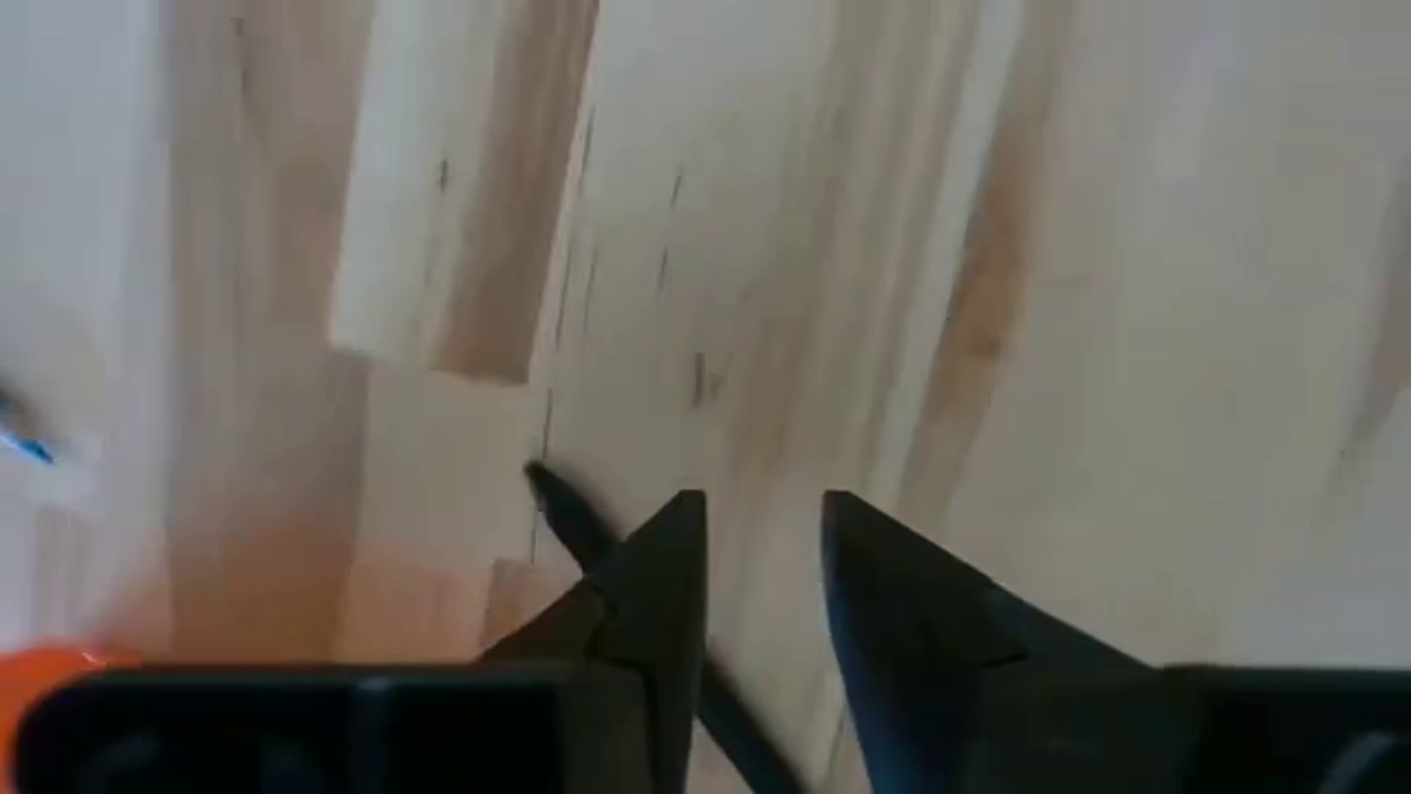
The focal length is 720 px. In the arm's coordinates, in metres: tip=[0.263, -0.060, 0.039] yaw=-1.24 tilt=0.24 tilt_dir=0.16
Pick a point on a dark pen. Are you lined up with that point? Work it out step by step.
Dark pen: pixel (561, 508)
Spot straight below the gripper: (743, 454)
Offset right in the picture ≈ -0.043 m
Offset up in the picture ≈ -0.013 m
Picture right, in the arm's axes = (cos(yaw), sin(yaw)) = (cos(-1.24), sin(-1.24)) = (0.325, -0.946)
Picture up, in the arm's axes = (-sin(yaw), cos(yaw)) = (0.946, 0.325)
Move = offset right × picture right + offset up × picture up = -0.043 × (0.325, -0.946) + (-0.013) × (0.946, 0.325) = (-0.026, 0.036) m
Goal = tip + move = (0.263, -0.060) + (-0.026, 0.036) = (0.237, -0.024) m
Distance to move = √((-0.026)² + 0.036²) = 0.044 m
Lined up (within 0.02 m)? 0.044 ≥ 0.02, so no
